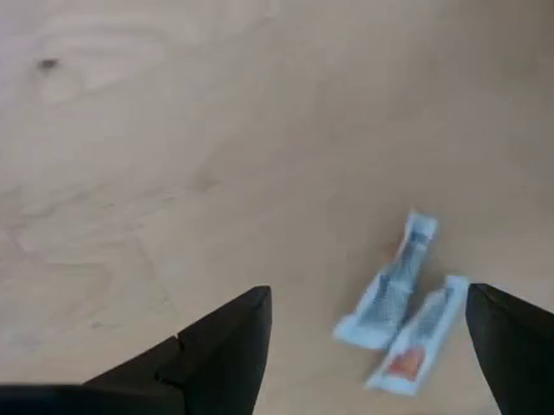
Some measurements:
From the lens, the small white packet at (400, 375) is about 0.190 metres away.
The estimated length of the small white packet at (400, 375) is 0.064 metres.
